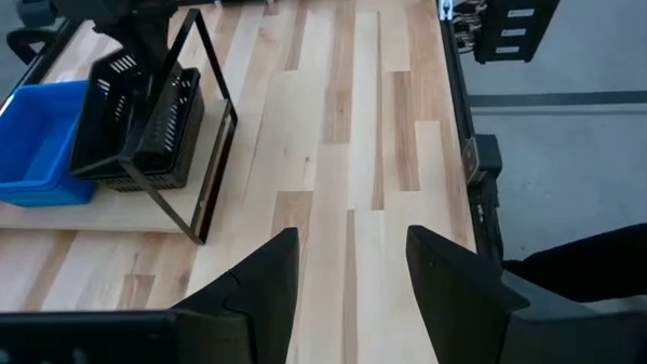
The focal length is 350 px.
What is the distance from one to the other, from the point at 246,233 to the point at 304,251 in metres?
0.07

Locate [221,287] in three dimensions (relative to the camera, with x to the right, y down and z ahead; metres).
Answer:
(-0.019, 0.020, 0.066)

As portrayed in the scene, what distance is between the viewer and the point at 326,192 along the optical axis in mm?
440

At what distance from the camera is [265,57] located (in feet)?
1.95

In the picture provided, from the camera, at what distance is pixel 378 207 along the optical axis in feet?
1.38

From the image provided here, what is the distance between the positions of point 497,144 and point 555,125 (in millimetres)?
1302

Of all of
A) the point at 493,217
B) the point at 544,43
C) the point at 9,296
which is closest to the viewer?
the point at 493,217

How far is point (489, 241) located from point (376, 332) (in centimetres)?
15.8

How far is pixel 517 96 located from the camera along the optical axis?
1.53 m

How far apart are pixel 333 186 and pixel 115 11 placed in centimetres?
28.4

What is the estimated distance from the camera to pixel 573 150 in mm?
1355

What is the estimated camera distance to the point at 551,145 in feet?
4.53

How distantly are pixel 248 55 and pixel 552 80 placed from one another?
1.51m

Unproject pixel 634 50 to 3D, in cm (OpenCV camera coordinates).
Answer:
(141.8, -60.1, 159.5)

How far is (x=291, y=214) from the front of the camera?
0.43 meters

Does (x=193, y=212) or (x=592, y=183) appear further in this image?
(x=592, y=183)

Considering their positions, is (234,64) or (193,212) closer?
(193,212)

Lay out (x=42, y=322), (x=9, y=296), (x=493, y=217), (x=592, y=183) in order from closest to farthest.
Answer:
(x=42, y=322)
(x=493, y=217)
(x=9, y=296)
(x=592, y=183)

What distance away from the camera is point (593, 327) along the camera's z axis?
4.2cm

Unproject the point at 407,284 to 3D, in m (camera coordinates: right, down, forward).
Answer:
(0.089, 0.108, 0.369)

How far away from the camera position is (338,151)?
471 mm

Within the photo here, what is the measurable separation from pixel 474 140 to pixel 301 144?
8.67 inches

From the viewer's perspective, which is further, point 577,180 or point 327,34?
point 577,180
